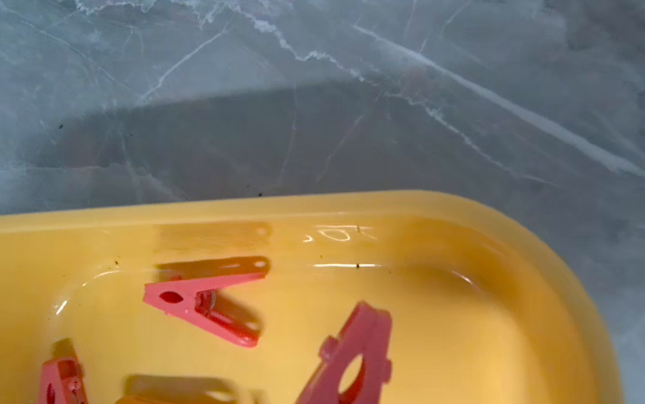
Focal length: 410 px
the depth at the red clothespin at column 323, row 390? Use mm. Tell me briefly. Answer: 93 mm.
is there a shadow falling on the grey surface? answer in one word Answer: yes
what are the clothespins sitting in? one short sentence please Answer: the clothespins are in a yellow tray.
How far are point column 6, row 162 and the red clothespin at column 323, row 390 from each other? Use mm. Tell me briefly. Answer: ~229 mm
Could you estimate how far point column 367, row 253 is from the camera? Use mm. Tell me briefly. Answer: 165 mm from the camera.
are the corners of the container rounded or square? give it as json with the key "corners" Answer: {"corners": "rounded"}
